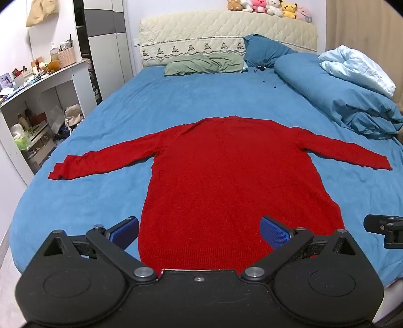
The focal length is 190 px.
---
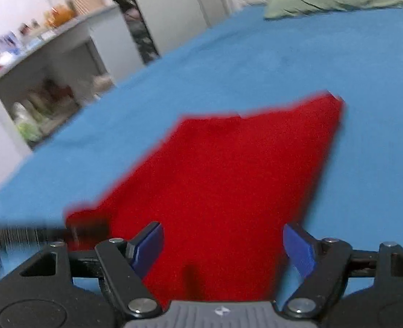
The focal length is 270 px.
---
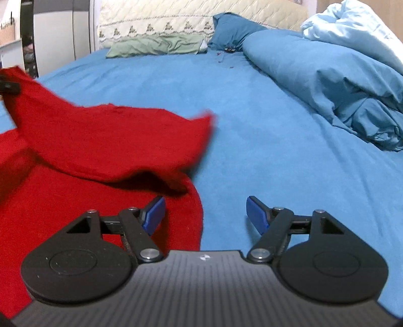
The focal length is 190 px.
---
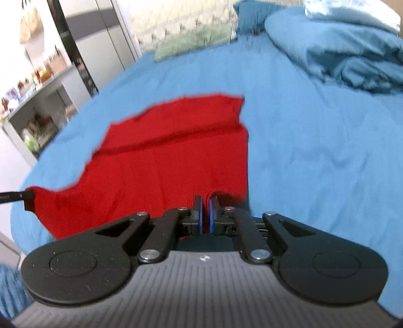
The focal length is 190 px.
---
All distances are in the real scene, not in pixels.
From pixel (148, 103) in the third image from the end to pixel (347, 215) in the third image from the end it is 0.55 meters.
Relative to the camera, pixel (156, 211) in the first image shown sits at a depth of 0.39 meters.
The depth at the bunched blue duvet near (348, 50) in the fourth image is 0.39 meters.
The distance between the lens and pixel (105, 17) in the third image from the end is 0.96 meters.
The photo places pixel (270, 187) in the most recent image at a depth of 0.31 meters.
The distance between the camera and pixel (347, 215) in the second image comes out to 0.21 meters.
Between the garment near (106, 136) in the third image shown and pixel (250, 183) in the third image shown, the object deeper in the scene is the garment near (106, 136) in the third image shown.
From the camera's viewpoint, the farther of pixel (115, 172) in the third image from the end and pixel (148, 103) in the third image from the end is pixel (148, 103) in the third image from the end.
